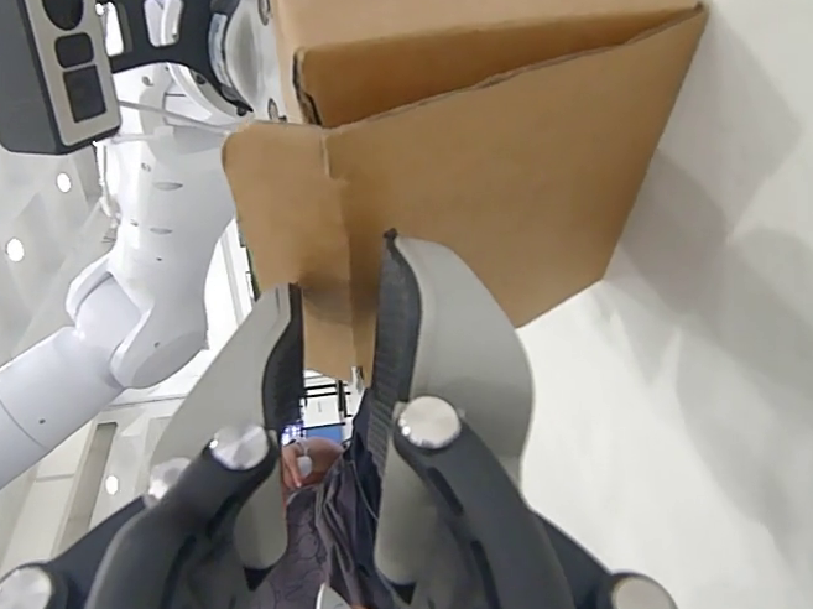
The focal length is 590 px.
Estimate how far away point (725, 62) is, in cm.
10.1
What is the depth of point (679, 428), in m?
0.133
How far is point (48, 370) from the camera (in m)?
0.526
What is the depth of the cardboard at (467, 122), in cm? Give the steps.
Physical size ~ 9.3 cm
Opposite edges: (224, 154), (676, 95)
Apparent size = sqrt((676 - 224)**2 + (154 - 95)**2) = 456 px
Distance from the camera = focal length * physical size / apparent size = 590 * 9.3 / 456 = 12.0 cm
